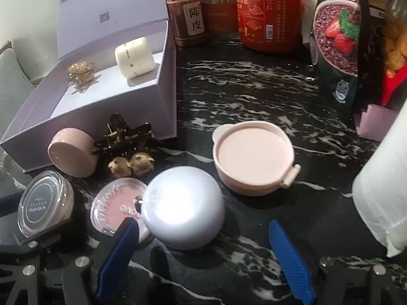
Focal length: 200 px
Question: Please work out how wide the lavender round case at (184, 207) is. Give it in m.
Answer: 0.050 metres

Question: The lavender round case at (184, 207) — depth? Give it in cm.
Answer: 10.7 centimetres

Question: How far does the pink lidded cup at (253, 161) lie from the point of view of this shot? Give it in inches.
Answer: 5.5 inches

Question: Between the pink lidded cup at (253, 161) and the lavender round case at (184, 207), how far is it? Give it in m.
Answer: 0.061 metres

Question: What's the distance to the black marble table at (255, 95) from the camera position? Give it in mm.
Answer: 210 millimetres

